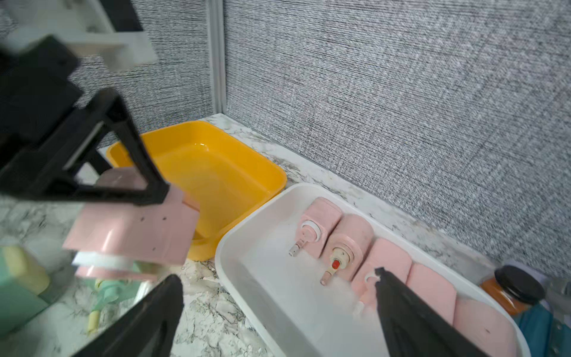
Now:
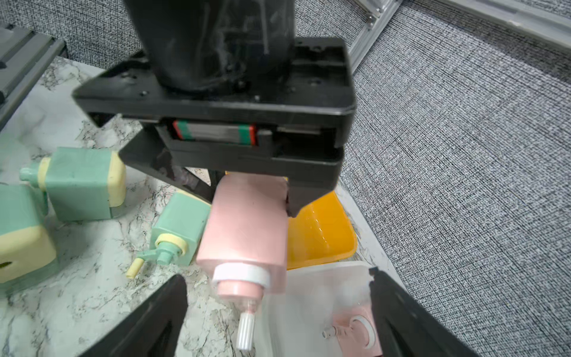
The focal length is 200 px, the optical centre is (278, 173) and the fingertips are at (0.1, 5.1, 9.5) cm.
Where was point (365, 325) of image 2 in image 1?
[310, 225]
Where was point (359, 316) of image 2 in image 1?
[305, 221]
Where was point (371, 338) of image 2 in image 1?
[317, 229]
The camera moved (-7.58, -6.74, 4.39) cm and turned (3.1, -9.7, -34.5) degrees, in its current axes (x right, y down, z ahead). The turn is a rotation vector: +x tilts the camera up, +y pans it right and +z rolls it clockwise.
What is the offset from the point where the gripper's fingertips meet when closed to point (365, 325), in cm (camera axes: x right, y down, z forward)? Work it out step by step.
Same point in image 1: (310, 225)
Lens distortion: small, but non-square pixels can throw off triangulation
Depth: about 27.4 cm
Right of the camera: about 12.0 cm
Down from the camera: about 19.5 cm
Offset = (right, down, depth) - fingertips = (12.0, 19.5, 27.4) - (0.1, 5.1, 9.5) = (11.9, 14.4, 17.9) cm
Between the fingers? no
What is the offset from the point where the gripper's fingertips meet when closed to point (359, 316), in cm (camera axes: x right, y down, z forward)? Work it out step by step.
Same point in image 1: (305, 221)
Lens distortion: small, but non-square pixels can throw off triangulation
Depth: about 28.1 cm
Right of the camera: about 11.5 cm
Down from the camera: about 18.9 cm
Offset = (right, down, depth) - fingertips = (11.5, 18.9, 28.1) - (0.1, 5.1, 9.5) = (11.4, 13.8, 18.6) cm
Between the fingers? no
